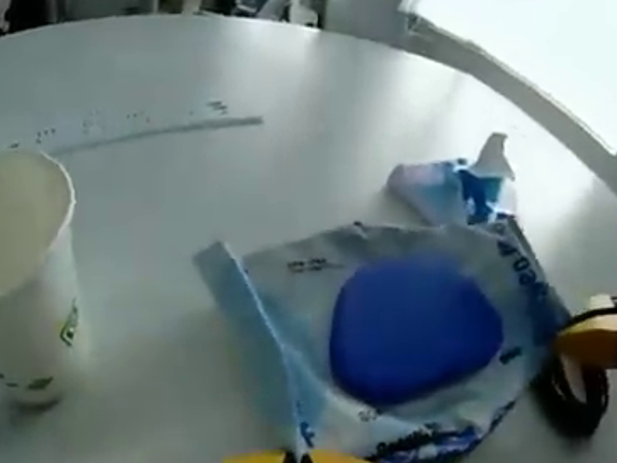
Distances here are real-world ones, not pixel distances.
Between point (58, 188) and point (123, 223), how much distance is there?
10.0 centimetres

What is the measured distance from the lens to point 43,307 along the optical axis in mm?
95

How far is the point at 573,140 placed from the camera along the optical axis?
1.598 meters

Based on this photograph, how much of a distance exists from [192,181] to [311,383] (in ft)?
0.555

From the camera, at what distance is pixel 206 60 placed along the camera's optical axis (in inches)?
16.84

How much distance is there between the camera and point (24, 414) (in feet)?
0.366

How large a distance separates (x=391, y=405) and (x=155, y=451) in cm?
10.6

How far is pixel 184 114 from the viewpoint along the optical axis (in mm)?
310

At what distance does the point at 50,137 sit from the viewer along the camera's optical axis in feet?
0.832

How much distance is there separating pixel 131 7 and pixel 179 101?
120.2 cm

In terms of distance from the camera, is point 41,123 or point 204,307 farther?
point 41,123

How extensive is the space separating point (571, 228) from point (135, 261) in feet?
1.538

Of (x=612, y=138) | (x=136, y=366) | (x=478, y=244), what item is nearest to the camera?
(x=136, y=366)

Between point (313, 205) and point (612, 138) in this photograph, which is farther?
point (612, 138)

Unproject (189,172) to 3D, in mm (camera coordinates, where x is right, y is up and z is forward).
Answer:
(-86, 44, 252)

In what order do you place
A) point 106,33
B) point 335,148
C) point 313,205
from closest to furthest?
1. point 313,205
2. point 335,148
3. point 106,33

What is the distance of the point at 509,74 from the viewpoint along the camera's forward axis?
5.993 ft

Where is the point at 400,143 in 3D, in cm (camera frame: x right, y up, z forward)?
(9.6, 9.5, 36.7)

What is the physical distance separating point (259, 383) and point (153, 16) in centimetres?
75.5

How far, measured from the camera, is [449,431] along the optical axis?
132 millimetres

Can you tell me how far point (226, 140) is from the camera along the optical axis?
29.2 centimetres

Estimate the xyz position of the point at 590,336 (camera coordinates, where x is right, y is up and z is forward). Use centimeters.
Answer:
(16.1, -5.3, 15.1)

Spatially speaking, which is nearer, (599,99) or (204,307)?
(204,307)
